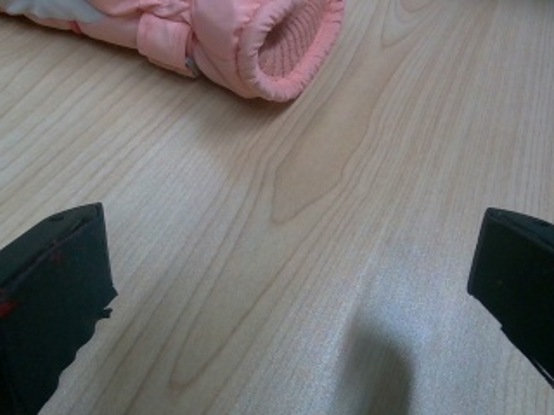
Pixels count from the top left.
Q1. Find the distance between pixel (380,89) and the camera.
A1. Estimated at 17.9 centimeters.

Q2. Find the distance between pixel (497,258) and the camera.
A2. Estimated at 8.5 centimeters.

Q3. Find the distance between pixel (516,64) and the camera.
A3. Estimated at 21.1 centimeters.

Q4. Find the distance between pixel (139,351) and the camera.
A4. Estimated at 9.7 centimeters.

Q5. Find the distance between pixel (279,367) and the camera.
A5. Estimated at 10.1 centimeters.

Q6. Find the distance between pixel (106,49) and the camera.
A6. Estimated at 16.6 centimeters.

